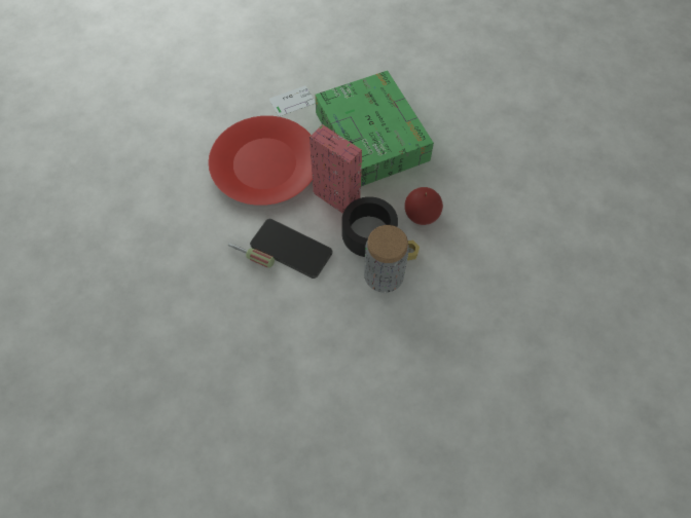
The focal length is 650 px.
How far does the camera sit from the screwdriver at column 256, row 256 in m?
1.19 metres.
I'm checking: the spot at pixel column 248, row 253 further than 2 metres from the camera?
No
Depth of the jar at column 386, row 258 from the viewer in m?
1.07 metres, roughly.
